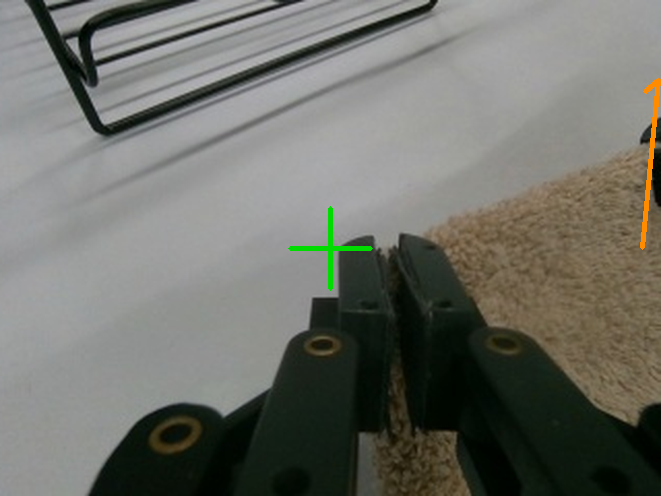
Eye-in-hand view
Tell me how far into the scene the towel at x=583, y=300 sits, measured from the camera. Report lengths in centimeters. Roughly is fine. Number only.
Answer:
12
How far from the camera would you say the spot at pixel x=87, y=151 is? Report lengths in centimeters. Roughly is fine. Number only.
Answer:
18
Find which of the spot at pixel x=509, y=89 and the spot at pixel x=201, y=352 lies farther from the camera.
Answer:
spot at pixel x=509, y=89
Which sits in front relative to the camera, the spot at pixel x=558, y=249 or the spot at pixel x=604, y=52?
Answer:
spot at pixel x=558, y=249
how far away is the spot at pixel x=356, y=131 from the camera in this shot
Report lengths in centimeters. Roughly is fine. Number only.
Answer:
21
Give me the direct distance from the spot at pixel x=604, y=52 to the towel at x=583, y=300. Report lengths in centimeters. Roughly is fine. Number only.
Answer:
22
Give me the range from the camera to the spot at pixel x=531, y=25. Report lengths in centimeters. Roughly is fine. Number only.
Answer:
27
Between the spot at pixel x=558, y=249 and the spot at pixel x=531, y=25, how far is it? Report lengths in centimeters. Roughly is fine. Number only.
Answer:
22
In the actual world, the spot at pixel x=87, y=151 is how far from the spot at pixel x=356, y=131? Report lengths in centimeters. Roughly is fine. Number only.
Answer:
11
